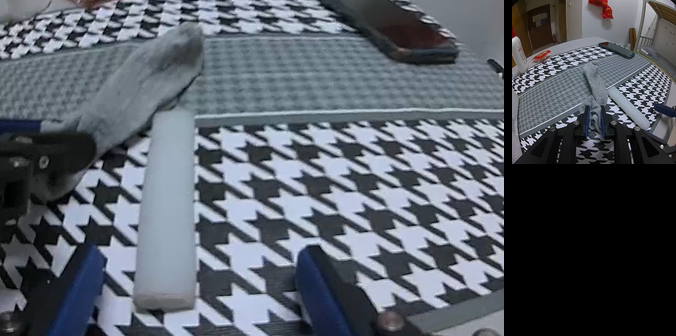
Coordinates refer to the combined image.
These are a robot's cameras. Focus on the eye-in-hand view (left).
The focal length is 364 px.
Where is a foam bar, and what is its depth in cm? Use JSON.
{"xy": [167, 211], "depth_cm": 14.4}
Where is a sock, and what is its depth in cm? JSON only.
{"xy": [139, 93], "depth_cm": 20.5}
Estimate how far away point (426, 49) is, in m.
0.240
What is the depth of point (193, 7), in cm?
34.4
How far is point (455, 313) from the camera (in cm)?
10.5
